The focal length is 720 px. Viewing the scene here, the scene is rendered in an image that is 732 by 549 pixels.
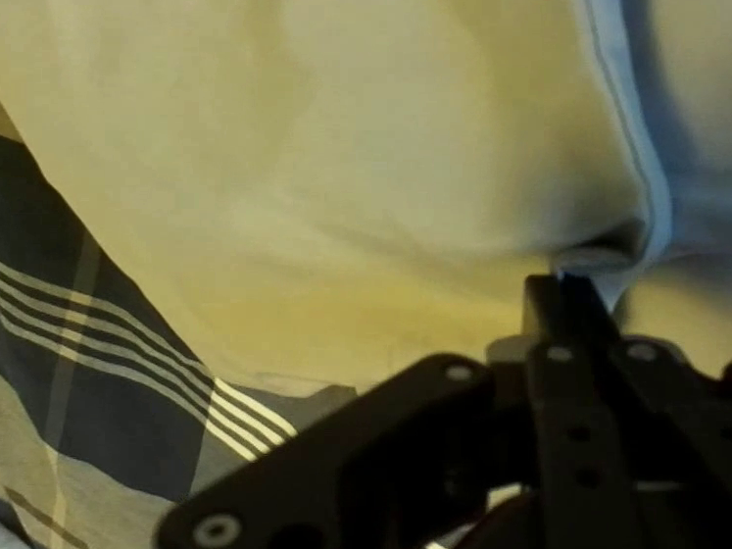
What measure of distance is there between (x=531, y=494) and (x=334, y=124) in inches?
4.87

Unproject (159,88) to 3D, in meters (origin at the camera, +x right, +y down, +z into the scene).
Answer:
(-0.061, -0.056, 0.219)

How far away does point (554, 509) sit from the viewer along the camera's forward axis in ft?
0.267

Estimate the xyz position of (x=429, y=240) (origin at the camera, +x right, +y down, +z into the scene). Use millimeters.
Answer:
(17, -9, 193)

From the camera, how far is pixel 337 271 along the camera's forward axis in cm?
21.7

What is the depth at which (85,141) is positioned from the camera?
0.243 meters

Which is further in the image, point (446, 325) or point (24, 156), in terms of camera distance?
point (24, 156)

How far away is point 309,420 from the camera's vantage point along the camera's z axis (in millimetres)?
309

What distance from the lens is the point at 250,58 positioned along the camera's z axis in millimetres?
198

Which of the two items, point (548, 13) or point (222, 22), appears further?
point (222, 22)

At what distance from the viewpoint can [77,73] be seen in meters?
0.232

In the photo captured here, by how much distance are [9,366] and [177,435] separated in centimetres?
11.0

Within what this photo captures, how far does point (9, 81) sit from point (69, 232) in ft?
0.296

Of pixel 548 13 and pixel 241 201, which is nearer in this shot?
pixel 548 13

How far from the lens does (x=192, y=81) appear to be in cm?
21.2

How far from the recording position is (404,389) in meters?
0.116

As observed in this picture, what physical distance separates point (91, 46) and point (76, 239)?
0.120 m

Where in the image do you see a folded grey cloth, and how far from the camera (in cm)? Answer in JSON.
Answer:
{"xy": [378, 91], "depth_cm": 18.2}
